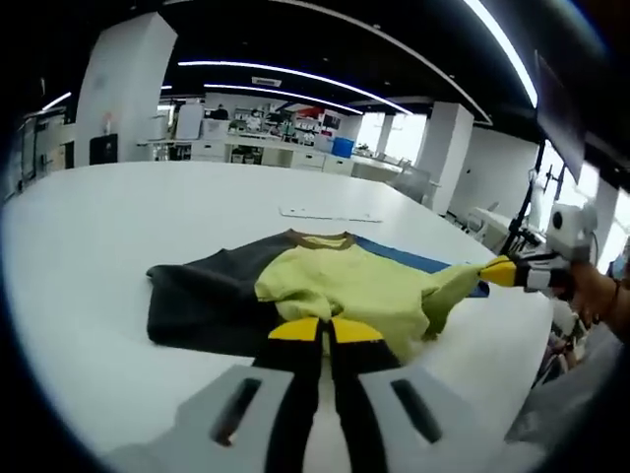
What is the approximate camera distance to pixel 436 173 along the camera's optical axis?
3.597 m

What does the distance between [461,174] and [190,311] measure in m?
5.298

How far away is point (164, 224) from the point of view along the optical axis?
33.4 centimetres

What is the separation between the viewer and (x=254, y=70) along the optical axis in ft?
12.036

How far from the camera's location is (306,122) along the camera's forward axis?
5.367m

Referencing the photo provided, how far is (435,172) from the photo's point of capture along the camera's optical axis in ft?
11.848

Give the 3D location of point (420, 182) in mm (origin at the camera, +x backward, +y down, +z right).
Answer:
(-2641, -704, 1380)

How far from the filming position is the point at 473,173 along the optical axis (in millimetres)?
3656

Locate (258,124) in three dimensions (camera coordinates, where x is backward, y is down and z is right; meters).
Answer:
(-5.262, -3.147, -1.880)

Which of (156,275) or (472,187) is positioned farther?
(472,187)

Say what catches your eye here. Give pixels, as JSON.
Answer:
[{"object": "table", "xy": [89, 246]}, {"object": "garment", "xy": [354, 286]}]

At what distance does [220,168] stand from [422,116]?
541.4cm

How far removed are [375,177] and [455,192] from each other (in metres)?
2.688

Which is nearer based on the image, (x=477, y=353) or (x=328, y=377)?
(x=328, y=377)

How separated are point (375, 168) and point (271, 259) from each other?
9.106ft

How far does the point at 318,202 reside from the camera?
622mm

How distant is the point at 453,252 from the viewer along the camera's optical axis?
50.3cm

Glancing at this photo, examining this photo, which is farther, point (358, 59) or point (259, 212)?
point (358, 59)
